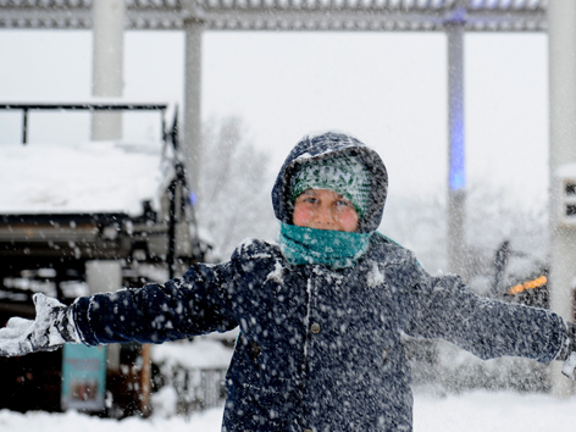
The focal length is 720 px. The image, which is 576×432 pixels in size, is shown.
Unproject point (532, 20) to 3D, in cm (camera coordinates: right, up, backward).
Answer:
(655, 525, -1886)

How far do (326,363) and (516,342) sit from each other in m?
0.64

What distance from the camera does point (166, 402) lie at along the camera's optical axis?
825 cm

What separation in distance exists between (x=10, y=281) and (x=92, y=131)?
5674 millimetres

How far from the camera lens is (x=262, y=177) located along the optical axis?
3286cm

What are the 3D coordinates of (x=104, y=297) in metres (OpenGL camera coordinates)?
(-0.57, -0.25, -2.27)

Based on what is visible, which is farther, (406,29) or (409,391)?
(406,29)

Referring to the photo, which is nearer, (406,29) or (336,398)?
(336,398)

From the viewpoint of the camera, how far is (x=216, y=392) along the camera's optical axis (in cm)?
907

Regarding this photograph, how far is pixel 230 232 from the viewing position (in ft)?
99.5

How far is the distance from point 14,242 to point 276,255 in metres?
5.74

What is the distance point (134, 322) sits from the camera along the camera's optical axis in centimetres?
222

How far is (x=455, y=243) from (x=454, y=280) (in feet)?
52.4

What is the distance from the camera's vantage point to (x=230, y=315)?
223 cm

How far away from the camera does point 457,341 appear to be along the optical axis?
2.27m

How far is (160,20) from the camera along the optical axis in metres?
19.3

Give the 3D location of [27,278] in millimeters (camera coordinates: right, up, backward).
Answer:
(-4187, -1013, -11850)

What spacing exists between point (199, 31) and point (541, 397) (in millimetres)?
13832

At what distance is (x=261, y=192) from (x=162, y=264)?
21.8 m

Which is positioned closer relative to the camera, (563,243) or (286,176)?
(286,176)

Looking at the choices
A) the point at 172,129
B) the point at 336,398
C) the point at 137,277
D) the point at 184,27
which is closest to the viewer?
the point at 336,398

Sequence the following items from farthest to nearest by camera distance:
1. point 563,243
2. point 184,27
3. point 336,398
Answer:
point 184,27 → point 563,243 → point 336,398

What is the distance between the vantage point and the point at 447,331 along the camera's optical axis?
227 centimetres
